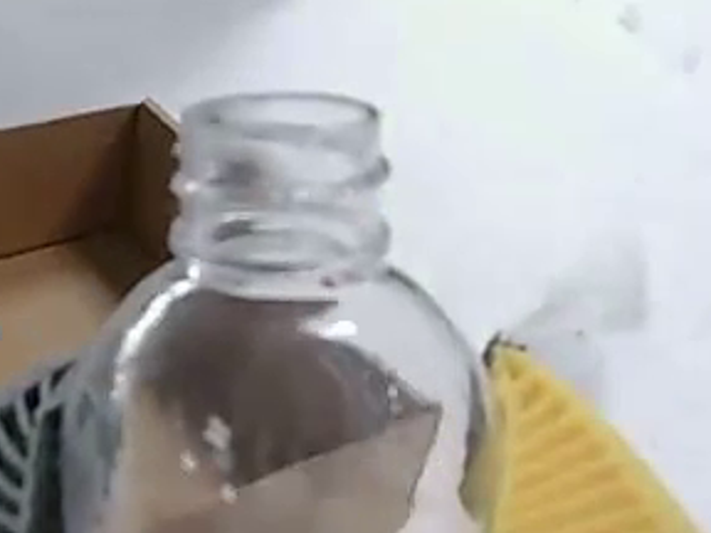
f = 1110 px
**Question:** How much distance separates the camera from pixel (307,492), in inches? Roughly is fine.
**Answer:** Depth: 4 inches.

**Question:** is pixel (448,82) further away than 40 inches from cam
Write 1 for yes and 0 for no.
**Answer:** 0

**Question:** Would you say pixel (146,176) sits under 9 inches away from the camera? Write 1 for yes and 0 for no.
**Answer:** 0

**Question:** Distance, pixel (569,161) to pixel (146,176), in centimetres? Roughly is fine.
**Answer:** About 19 centimetres apart.

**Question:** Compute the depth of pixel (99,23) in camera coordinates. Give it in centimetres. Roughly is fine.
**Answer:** Pixel (99,23) sits about 50 centimetres away.

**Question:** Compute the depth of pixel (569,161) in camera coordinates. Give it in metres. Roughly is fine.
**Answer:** It's 0.47 metres away.

